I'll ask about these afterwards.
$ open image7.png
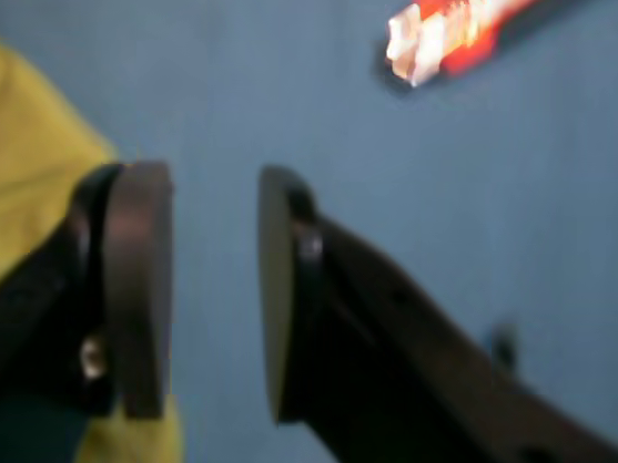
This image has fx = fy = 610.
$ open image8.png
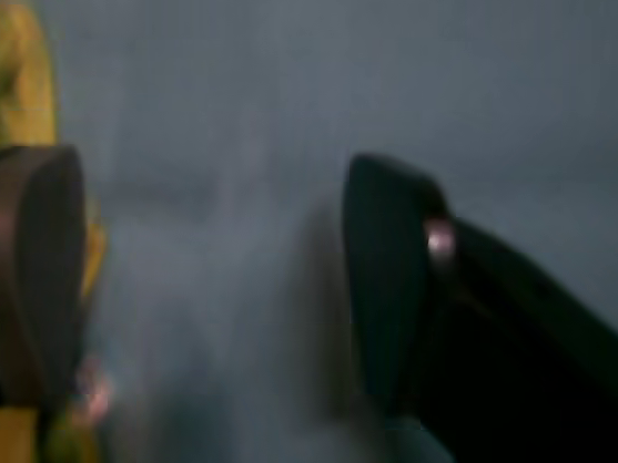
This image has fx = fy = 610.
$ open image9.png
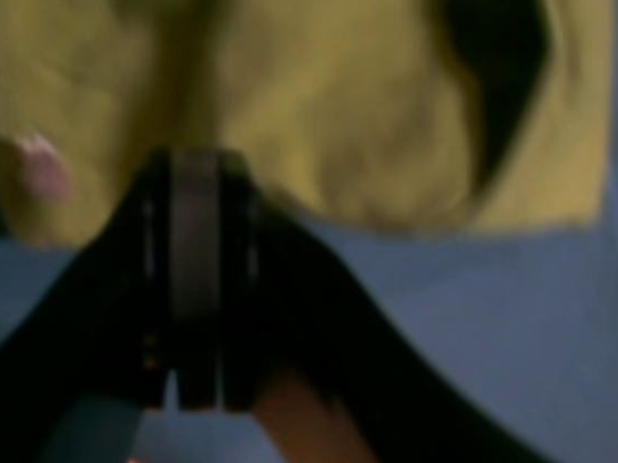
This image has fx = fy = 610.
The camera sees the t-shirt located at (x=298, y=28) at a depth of 5.8 inches.
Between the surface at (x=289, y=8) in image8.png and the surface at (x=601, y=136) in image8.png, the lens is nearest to the surface at (x=601, y=136) in image8.png.
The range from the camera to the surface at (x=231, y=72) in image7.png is 10.2 inches.
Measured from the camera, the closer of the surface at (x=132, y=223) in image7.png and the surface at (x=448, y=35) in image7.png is the surface at (x=132, y=223) in image7.png.
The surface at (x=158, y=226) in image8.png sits 6.1 inches from the camera.
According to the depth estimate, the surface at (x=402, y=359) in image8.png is 3.5 inches from the camera.
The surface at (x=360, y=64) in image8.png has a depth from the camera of 5.6 inches.
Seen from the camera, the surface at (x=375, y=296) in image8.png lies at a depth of 3.9 inches.
